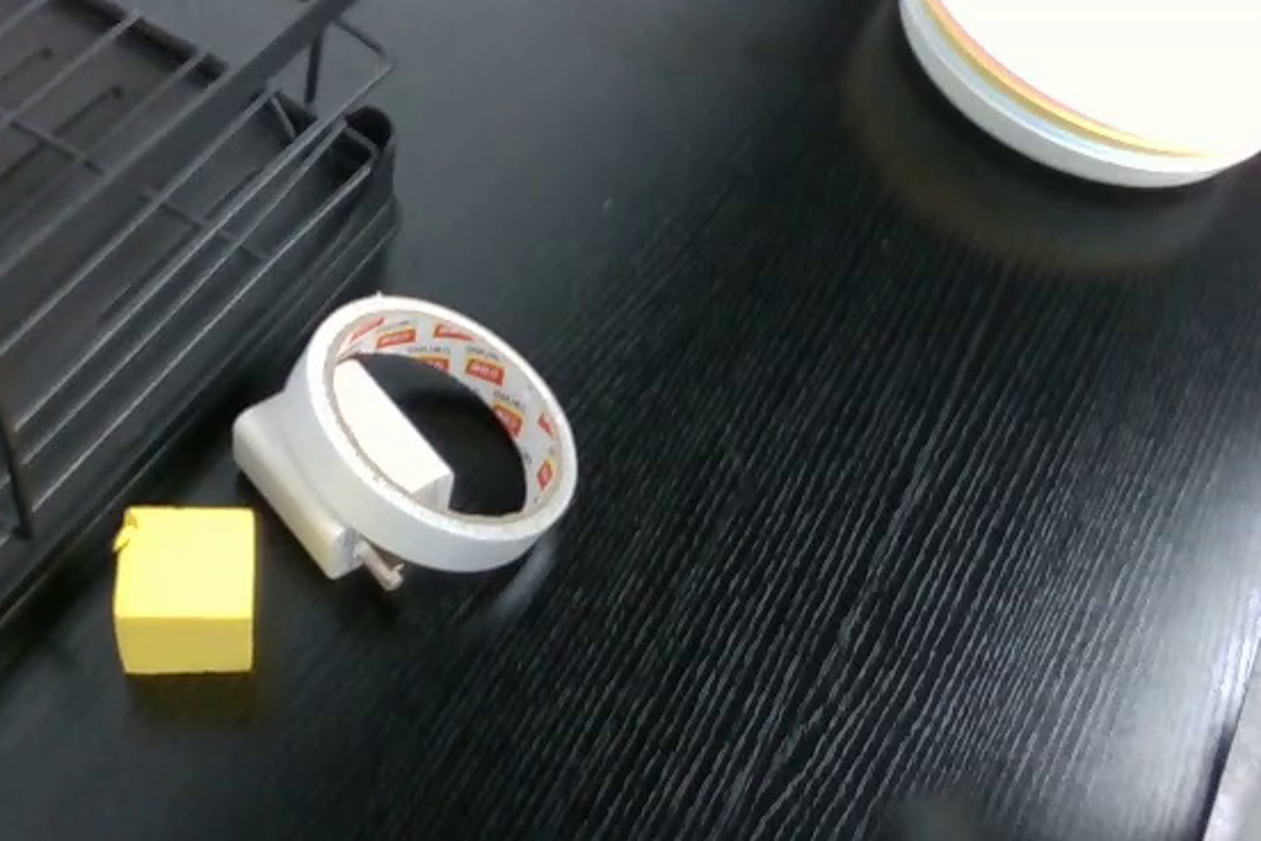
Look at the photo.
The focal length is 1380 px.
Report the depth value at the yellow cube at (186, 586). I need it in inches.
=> Somewhere near 15.2 in.
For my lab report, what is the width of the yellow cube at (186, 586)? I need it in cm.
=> I'd say 3.7 cm.
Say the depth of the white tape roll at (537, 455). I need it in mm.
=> 458 mm from the camera.
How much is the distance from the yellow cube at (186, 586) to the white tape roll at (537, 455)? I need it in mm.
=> Straight line: 126 mm.
